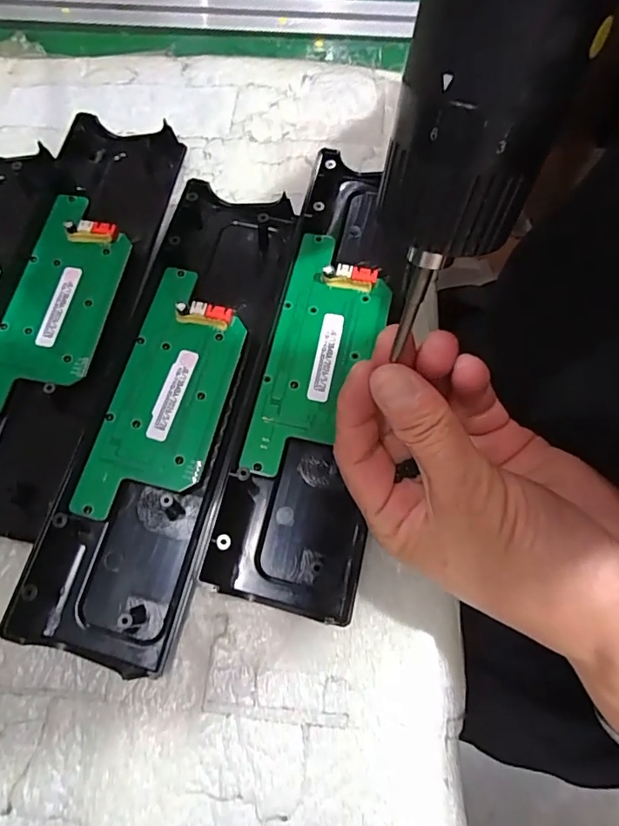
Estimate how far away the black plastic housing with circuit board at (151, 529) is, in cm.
24.6
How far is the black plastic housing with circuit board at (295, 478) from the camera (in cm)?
24.8
